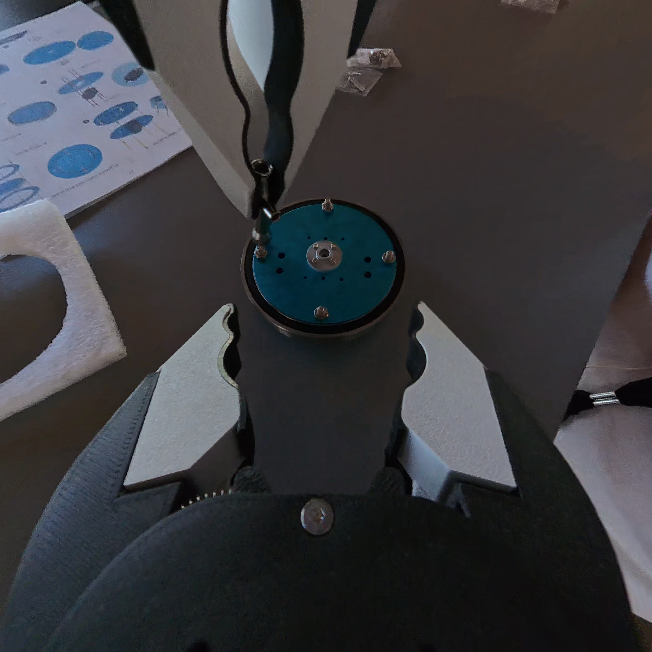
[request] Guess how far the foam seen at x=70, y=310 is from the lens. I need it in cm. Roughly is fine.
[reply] ~16 centimeters
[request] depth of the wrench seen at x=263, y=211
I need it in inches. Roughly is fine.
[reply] ~5 inches
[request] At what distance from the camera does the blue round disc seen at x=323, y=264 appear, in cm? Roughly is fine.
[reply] ~15 centimeters
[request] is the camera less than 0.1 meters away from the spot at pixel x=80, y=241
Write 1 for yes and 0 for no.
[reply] 0
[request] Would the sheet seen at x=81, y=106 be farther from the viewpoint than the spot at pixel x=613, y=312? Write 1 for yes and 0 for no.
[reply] 1
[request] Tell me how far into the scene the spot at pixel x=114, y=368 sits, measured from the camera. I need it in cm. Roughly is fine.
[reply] ~16 centimeters
